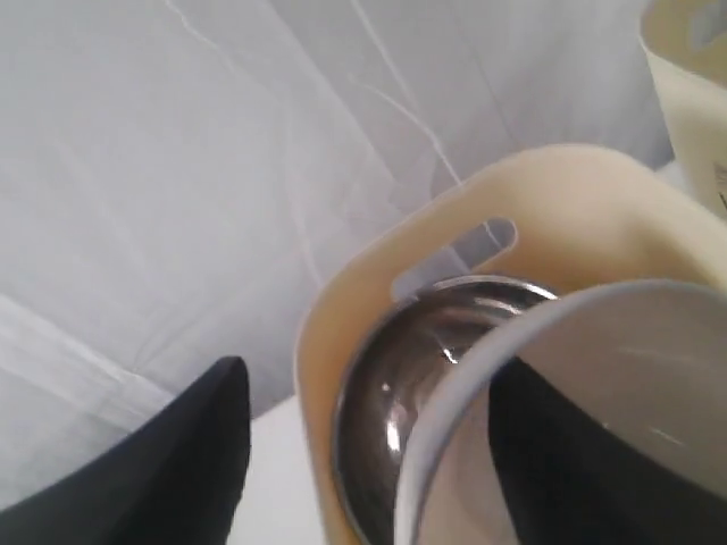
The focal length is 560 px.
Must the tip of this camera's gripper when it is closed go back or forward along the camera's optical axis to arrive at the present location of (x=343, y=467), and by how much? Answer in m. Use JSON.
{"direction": "forward", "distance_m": 0.109}

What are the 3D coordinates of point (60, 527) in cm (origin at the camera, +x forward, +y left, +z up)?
(6.1, 3.3, -3.0)

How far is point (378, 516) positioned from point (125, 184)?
26.4cm

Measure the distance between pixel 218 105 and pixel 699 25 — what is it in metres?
0.27

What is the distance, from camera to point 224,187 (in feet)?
1.29

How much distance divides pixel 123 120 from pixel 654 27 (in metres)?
0.30

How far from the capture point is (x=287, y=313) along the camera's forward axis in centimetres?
48.6

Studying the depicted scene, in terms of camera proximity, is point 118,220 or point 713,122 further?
point 118,220

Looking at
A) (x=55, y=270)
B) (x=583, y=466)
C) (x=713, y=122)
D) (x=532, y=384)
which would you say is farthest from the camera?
(x=55, y=270)

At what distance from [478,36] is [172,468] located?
14.16 inches

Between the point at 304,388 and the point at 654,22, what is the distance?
0.24m

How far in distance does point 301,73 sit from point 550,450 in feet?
1.02

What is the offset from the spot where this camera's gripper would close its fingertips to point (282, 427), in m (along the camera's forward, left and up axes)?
(0.312, 0.063, -0.107)

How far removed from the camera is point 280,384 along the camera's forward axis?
1.750ft

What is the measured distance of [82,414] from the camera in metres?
0.49

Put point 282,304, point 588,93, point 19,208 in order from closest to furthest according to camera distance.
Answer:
1. point 19,208
2. point 588,93
3. point 282,304

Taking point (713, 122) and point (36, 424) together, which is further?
point (36, 424)

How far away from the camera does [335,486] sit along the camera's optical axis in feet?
0.73

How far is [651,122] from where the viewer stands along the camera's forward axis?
1.507 feet

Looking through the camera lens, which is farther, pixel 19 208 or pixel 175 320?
pixel 175 320

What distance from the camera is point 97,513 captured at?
0.212 feet

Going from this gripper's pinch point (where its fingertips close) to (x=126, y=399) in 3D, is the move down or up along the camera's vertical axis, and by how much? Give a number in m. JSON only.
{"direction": "down", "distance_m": 0.101}

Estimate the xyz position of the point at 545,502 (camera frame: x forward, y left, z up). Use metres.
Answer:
(0.096, -0.031, -0.043)

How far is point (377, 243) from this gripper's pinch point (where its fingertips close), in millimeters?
167

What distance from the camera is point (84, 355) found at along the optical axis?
0.45 m

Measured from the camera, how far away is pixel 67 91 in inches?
12.78

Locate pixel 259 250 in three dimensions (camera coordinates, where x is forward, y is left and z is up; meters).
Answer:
(0.438, 0.080, -0.002)
